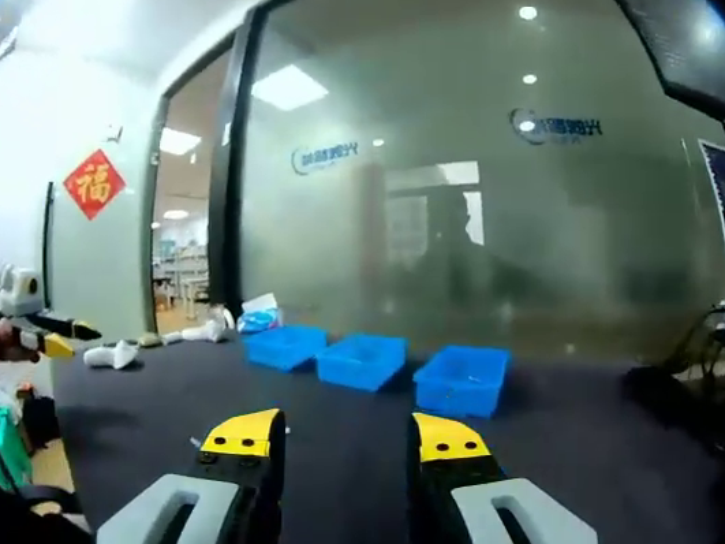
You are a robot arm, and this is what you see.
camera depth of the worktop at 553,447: 226 mm.
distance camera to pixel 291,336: 675 mm.
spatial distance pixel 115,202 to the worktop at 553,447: 2102 mm.
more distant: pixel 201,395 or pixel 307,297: Pixel 307,297.
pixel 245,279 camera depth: 1008 mm.
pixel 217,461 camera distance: 64 mm.
